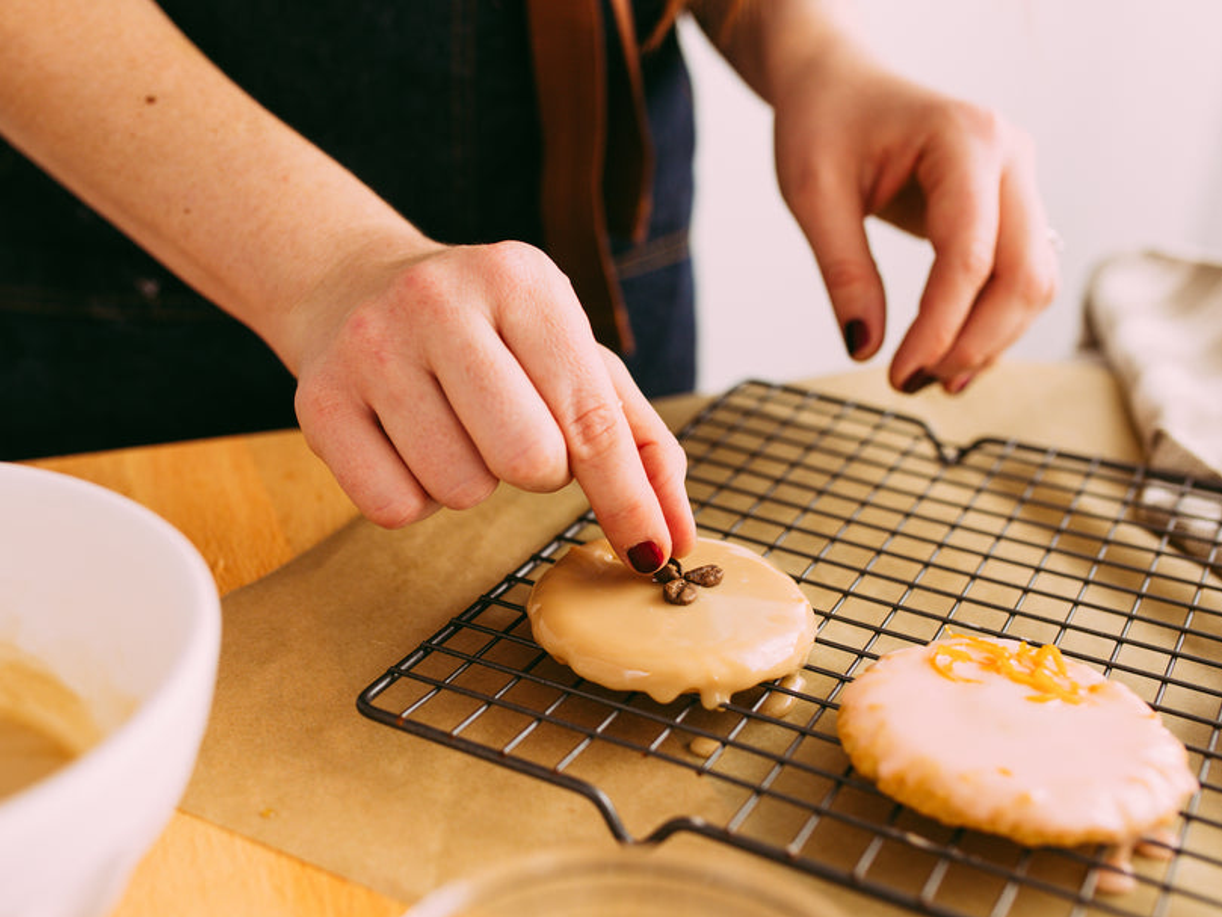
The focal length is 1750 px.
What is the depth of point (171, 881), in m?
0.364
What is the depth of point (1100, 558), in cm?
48.4
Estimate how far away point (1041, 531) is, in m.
0.504
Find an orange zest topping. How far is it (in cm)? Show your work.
Location: (1009, 665)
Opposite edges: (934, 648), (1080, 686)
Size in the image = √((1080 − 934)² + (686 − 648)²) = 151 px
Real size ≈ 3.5 cm
Depth = focal length × real size ÷ size in the image = 1750 × 3.5 ÷ 151 = 40.6 cm
